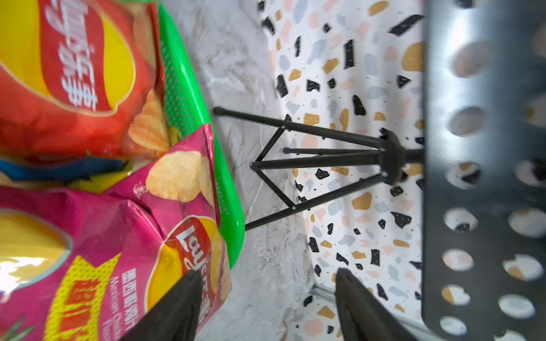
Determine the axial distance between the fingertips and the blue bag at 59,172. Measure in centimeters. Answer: The blue bag at 59,172: 10.1 centimeters.
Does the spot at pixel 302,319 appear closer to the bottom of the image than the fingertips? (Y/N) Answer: Y.
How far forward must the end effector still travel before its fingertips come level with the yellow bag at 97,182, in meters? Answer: About 0.116 meters along the axis.
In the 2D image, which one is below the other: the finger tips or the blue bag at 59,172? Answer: The finger tips appear below the blue bag at 59,172 in the 2D image.
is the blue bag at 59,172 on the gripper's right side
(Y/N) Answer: N
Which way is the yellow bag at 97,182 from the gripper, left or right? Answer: Left for the yellow bag at 97,182.
